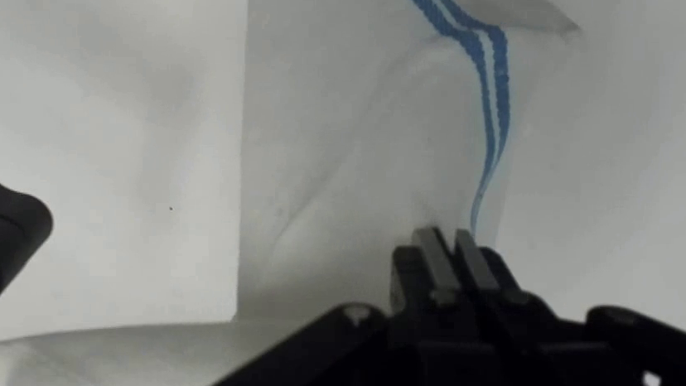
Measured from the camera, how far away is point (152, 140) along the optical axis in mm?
417

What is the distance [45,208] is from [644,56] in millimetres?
382

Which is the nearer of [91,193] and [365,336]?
[365,336]

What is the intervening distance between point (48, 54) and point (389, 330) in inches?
14.07

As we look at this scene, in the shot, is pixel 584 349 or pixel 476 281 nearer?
pixel 584 349

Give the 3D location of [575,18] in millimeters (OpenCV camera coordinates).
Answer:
(154, -115, 409)

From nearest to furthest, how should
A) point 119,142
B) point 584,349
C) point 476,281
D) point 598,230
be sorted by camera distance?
1. point 584,349
2. point 476,281
3. point 119,142
4. point 598,230

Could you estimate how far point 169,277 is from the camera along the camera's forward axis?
45.1cm

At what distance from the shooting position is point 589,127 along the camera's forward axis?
1.420 feet

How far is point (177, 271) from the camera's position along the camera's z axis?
44.9 cm

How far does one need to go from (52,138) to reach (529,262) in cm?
35.6

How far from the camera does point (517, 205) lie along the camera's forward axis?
1.472 feet

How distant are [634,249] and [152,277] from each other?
0.365 metres

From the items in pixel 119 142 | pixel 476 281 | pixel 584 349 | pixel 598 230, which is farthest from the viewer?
pixel 598 230

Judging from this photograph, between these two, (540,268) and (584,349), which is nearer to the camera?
(584,349)

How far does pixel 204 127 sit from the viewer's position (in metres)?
0.416

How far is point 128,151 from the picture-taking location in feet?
1.371

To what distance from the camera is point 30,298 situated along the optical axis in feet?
1.472

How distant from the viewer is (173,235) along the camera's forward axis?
0.440 metres

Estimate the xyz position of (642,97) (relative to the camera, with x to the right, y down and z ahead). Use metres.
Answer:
(0.208, -0.066, 0.428)

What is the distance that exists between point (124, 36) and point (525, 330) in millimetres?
351

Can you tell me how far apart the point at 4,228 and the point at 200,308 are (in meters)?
0.255

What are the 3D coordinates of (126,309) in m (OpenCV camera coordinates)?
(-0.165, 0.089, 0.457)
